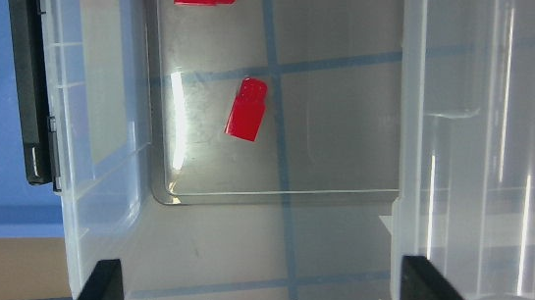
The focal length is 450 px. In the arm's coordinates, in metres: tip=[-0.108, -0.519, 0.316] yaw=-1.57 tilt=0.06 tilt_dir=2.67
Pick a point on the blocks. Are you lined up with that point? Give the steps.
Blocks: pixel (247, 109)
Where the gripper would land: (243, 117)
Gap right in the image ≈ 0.004 m
Gap up in the image ≈ 0.008 m
Image right, in the arm's axes = (cos(yaw), sin(yaw)) = (cos(-1.57), sin(-1.57)) = (0.001, -1.000)
Image up, in the arm's axes = (-sin(yaw), cos(yaw)) = (1.000, 0.001)
Move = gap right × image right + gap up × image up = 0.004 × (0.001, -1.000) + 0.008 × (1.000, 0.001) = (0.008, -0.004) m
Goal = tip + move = (-0.108, -0.519) + (0.008, -0.004) = (-0.100, -0.523) m
Length of the move = √(0.008² + (-0.004)²) = 0.009 m
Lined up (within 0.02 m)? 0.009 < 0.02, so yes
